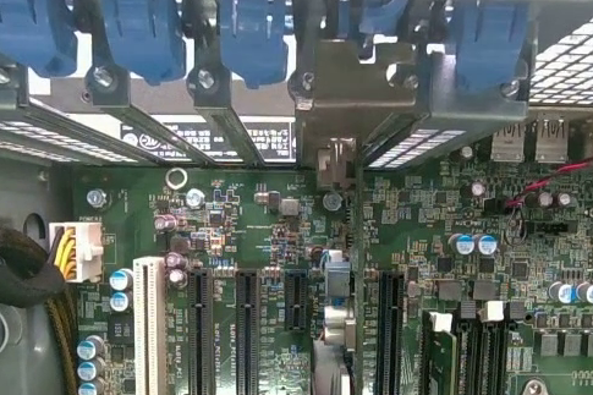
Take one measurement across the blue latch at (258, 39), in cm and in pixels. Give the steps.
Actual size ≈ 1.1 cm
Edges: (220, 41), (282, 39)
Size in pixels = √((282 - 220)² + (41 - 39)²) = 62 px
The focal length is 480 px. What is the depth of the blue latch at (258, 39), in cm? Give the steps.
Distance from the camera = focal length × actual size / size in pixels = 480 × 1.1 / 62 = 8.5 cm
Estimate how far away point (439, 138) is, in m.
0.123
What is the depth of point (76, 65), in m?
0.090
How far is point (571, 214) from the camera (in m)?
0.208
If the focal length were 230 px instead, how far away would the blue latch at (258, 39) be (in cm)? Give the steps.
Distance from the camera = focal length × actual size / size in pixels = 230 × 1.1 / 62 = 4.1 cm
